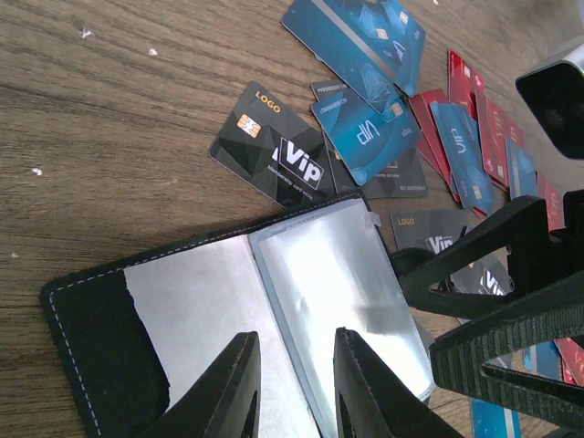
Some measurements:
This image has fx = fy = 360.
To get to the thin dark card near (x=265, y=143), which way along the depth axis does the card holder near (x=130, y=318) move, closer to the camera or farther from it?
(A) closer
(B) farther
(B) farther
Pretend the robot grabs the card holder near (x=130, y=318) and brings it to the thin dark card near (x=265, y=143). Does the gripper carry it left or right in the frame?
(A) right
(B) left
(A) right
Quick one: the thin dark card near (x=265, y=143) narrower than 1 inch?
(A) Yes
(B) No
(B) No
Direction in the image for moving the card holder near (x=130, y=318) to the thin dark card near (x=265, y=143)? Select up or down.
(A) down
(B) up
(B) up
